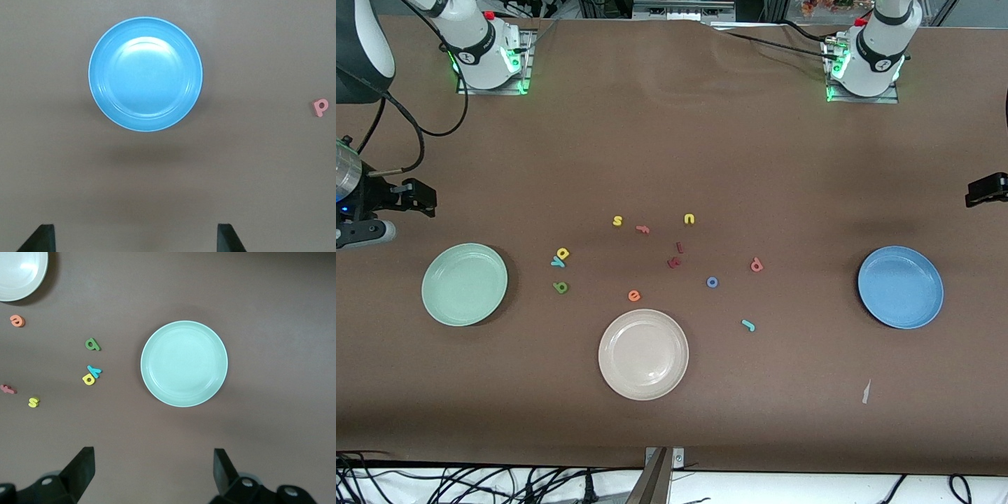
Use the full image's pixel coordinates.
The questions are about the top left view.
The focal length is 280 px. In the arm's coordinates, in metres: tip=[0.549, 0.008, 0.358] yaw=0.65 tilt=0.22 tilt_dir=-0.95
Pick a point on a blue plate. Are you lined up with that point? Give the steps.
Blue plate: pixel (145, 73)
Spot straight below the gripper: (149, 101)
Error right in the picture ≈ -0.004 m
Error up in the picture ≈ 0.051 m
Picture right, in the arm's axes = (cos(yaw), sin(yaw)) = (cos(0.65), sin(0.65)) = (0.796, 0.605)
Picture up, in the arm's axes = (-sin(yaw), cos(yaw)) = (-0.605, 0.796)
Move = error right × picture right + error up × picture up = -0.004 × (0.796, 0.605) + 0.051 × (-0.605, 0.796) = (-0.034, 0.038) m
Target = tip + move = (0.549, 0.008) + (-0.034, 0.038) = (0.515, 0.046) m
Length of the move = √((-0.034)² + 0.038²) = 0.051 m
Lined up (within 0.02 m)? 0.051 ≥ 0.02, so no
